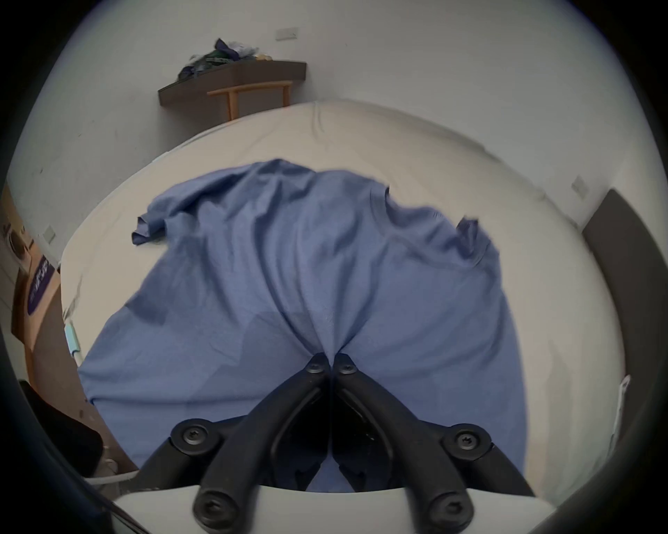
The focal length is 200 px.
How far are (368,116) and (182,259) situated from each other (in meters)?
0.843

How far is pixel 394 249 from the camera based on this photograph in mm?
197

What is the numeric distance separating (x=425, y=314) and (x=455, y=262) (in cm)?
8.1

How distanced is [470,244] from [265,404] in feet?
0.860

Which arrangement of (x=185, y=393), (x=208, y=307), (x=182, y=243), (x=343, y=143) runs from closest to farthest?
(x=185, y=393)
(x=208, y=307)
(x=182, y=243)
(x=343, y=143)

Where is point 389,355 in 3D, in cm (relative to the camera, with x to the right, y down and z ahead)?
(4.3, 6.9, 14.2)

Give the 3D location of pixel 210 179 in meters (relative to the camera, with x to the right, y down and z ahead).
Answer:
(-0.154, -0.110, 0.199)

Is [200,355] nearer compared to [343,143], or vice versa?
[200,355]

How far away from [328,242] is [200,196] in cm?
17.3

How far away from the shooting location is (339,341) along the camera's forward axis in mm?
142

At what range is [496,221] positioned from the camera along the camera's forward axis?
303 millimetres

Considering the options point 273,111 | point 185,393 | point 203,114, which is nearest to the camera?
point 185,393

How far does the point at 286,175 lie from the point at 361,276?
16.8 centimetres

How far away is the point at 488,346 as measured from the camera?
147 millimetres

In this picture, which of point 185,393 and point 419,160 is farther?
point 419,160

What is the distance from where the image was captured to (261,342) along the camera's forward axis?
0.135m

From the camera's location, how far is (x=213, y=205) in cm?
19.5

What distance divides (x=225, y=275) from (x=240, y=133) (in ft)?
1.429

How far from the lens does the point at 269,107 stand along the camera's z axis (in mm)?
872

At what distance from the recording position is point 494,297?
17.7cm

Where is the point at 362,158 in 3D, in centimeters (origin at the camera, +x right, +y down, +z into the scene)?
(5.3, -20.8, 33.7)

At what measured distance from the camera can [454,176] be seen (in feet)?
1.274
